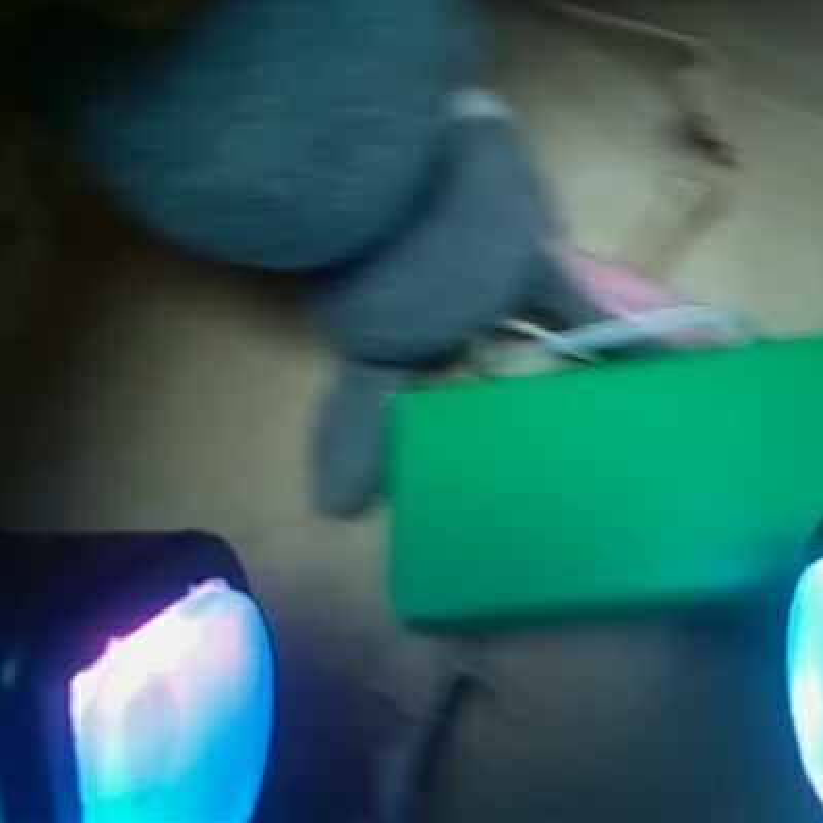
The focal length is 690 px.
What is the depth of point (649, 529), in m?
0.08
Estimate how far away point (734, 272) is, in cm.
10.7
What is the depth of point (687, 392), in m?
0.08
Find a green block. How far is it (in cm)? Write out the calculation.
Pixel: (660, 481)
Edge pixels: (635, 358), (667, 605)
Apparent span = √((667 - 635)² + (605 - 358)²) = 249 px
Physical span ≈ 2.9 cm
Depth = focal length × physical span / apparent span = 690 × 2.9 / 249 = 8.0 cm
